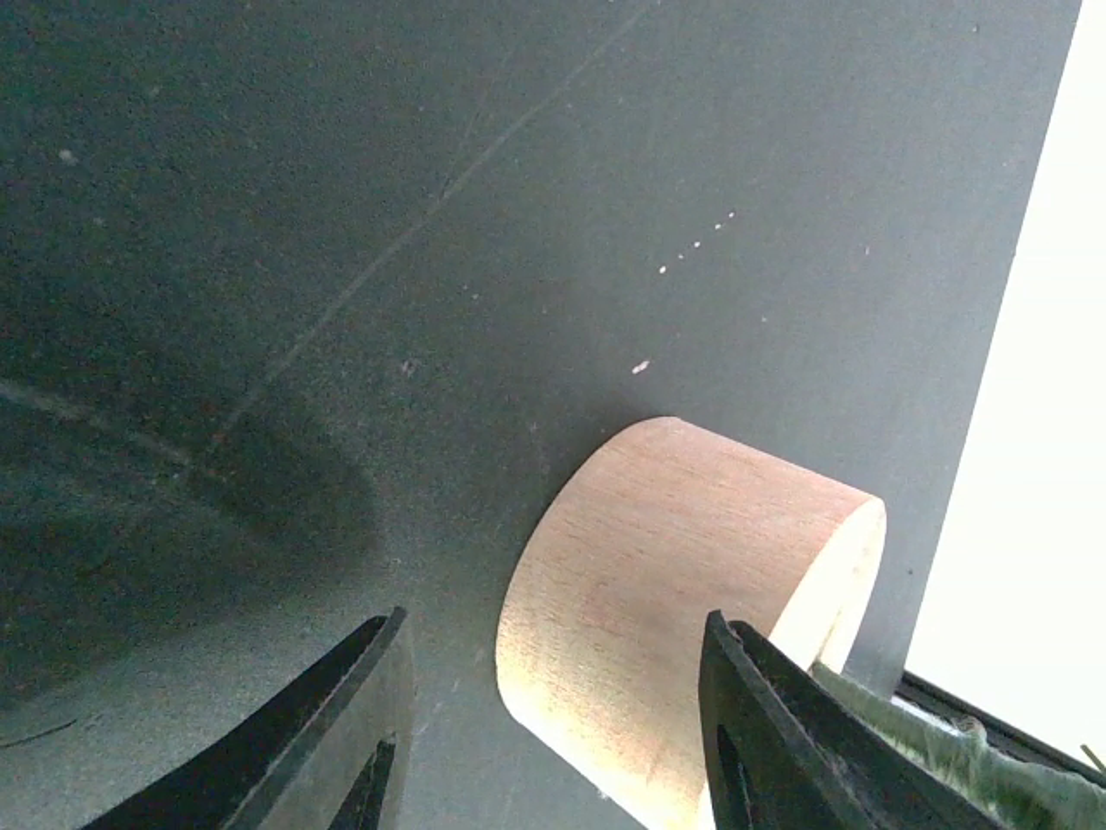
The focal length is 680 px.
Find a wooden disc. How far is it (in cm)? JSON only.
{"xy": [681, 523], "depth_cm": 12.4}
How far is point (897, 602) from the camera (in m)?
0.578
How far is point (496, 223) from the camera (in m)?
0.102
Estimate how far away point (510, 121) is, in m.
0.098
